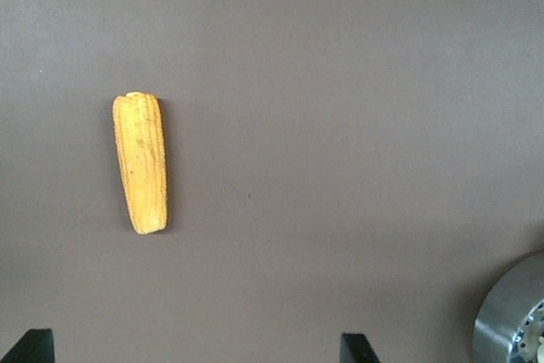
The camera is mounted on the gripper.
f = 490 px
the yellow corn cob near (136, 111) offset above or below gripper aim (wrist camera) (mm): 77 up
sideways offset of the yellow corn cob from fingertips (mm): 89 left
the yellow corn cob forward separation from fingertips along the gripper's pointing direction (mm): 369
